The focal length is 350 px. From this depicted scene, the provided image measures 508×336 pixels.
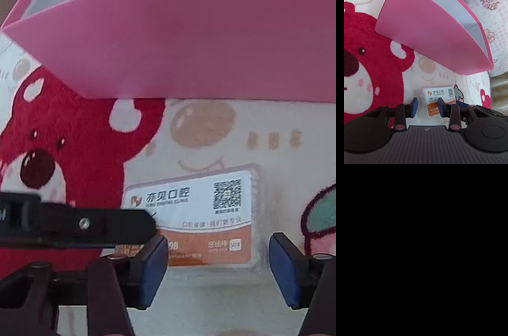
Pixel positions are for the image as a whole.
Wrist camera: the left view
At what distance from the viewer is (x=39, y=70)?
402 mm

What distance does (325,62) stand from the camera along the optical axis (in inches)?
6.17

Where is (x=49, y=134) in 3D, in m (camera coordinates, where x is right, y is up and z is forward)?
(-0.116, 0.032, 0.324)

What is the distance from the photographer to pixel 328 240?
0.526ft

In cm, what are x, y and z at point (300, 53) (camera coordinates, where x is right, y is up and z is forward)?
(6.5, 5.8, 15.8)

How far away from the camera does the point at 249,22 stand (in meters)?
0.151

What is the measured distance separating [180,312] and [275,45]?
0.503 feet

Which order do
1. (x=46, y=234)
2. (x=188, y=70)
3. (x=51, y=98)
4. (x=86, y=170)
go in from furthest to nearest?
(x=51, y=98) > (x=86, y=170) > (x=188, y=70) > (x=46, y=234)

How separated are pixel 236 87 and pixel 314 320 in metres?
0.172

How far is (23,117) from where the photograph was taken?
36.9 cm

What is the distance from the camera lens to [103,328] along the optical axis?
0.064m

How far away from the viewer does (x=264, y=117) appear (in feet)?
0.700

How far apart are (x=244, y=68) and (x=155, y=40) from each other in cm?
5.4

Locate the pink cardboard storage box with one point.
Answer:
(266,28)

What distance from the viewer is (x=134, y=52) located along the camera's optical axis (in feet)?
0.700

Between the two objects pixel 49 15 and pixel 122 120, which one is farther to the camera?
pixel 122 120

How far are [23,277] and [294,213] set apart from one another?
0.464 feet

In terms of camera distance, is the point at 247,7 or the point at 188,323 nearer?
the point at 247,7
